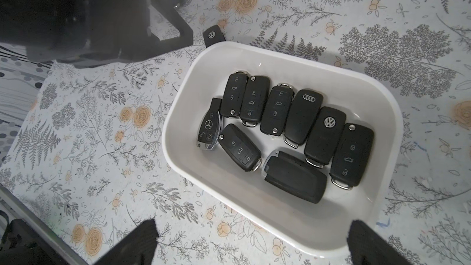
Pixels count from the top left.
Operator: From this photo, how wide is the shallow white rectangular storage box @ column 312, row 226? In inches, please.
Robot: ~6.4 in.
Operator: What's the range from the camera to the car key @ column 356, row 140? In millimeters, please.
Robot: ~223 mm.
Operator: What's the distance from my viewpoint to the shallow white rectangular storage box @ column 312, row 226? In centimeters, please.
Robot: ~21.6 cm.
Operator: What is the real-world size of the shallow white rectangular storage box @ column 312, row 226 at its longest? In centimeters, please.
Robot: ~24.7 cm.
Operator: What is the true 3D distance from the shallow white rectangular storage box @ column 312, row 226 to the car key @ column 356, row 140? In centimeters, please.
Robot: ~10.1 cm.
